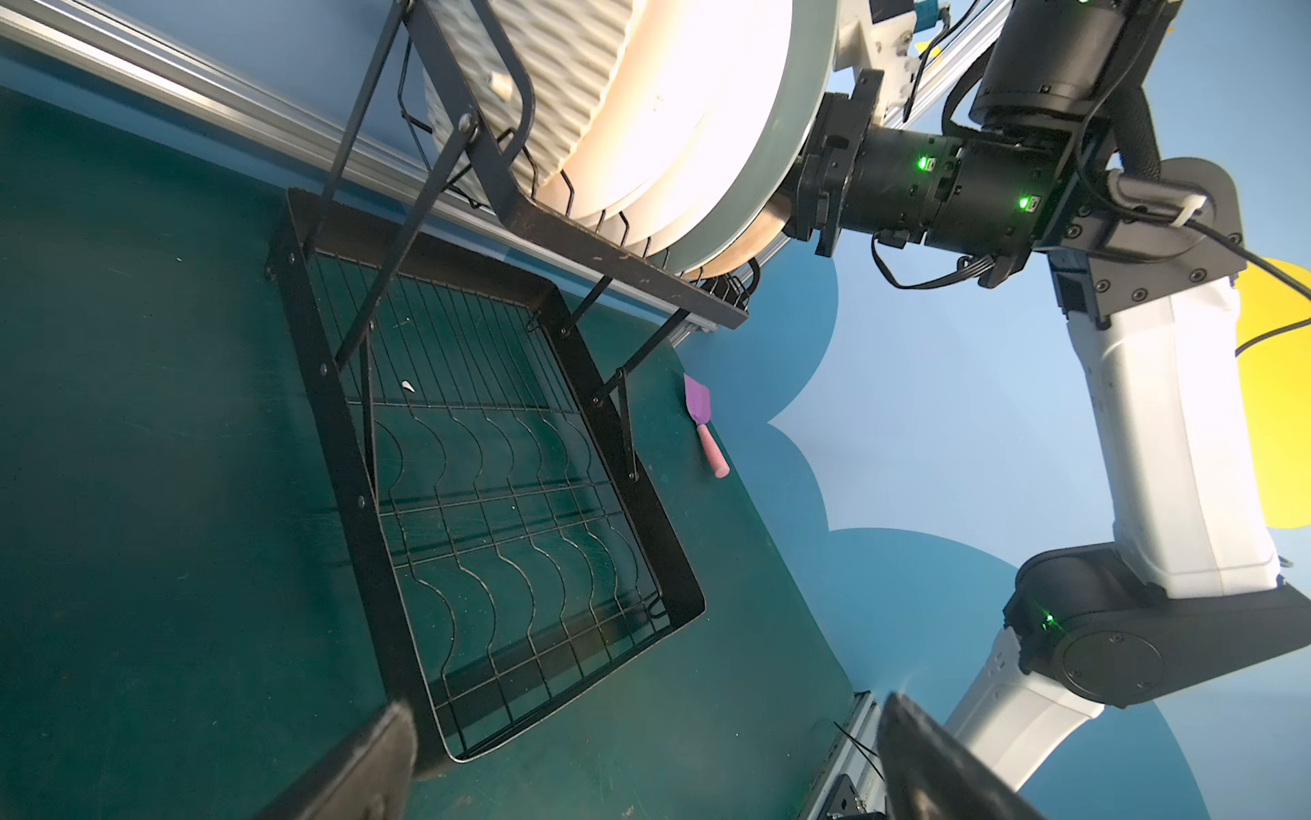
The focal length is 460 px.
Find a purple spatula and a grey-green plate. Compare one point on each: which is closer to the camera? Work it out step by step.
Purple spatula: pixel (698, 394), depth ≈ 80.8 cm
Grey-green plate: pixel (812, 41), depth ≈ 23.8 cm
Comparison: 23.8 < 80.8
Answer: grey-green plate
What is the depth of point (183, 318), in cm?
31.4
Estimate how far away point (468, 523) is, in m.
0.388
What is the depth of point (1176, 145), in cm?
55.6
